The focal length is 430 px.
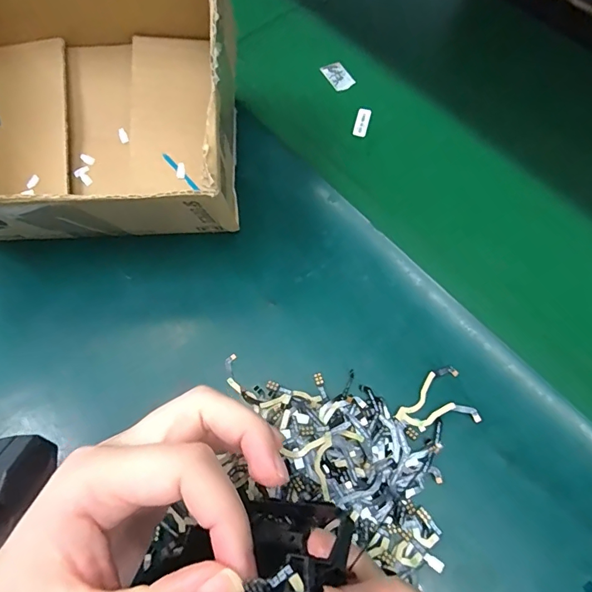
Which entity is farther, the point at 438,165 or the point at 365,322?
the point at 438,165

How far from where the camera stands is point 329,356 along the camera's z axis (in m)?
0.28

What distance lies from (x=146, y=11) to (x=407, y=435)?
32.6 cm

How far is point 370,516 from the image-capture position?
23.9cm

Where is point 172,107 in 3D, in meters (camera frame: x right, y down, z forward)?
(-0.091, -0.139, 0.318)

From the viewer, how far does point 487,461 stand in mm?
254

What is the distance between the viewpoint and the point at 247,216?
1.055 ft

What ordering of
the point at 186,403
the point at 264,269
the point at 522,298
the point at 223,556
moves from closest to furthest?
1. the point at 223,556
2. the point at 186,403
3. the point at 264,269
4. the point at 522,298

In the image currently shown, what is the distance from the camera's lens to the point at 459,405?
0.26m

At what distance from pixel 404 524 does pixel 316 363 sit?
103 millimetres

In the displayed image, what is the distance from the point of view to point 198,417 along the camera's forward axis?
0.575ft

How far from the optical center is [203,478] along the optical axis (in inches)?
5.75

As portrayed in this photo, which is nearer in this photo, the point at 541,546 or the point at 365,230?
the point at 541,546

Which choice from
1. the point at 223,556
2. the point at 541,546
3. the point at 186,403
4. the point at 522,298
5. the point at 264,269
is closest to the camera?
the point at 223,556

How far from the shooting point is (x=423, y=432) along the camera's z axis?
259mm

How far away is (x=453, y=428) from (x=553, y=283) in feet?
0.55

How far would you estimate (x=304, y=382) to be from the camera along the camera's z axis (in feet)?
0.90

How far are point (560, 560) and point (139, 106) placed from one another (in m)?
0.39

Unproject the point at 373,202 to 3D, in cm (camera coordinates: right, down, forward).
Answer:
(6.6, -7.9, 36.7)

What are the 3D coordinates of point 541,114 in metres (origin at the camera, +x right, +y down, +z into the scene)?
(0.284, -0.209, 0.501)

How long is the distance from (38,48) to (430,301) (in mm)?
331

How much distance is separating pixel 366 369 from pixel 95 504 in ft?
0.56

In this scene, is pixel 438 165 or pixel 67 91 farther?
pixel 438 165
